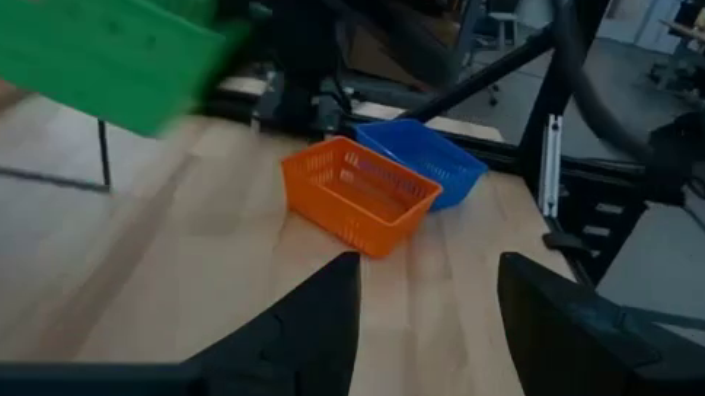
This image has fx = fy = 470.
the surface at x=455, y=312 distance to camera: 46 cm
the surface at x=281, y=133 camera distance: 72 cm
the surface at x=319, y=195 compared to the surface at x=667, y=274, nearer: the surface at x=319, y=195
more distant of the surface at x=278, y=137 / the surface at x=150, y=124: the surface at x=278, y=137
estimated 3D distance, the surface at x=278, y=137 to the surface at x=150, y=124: 47 cm
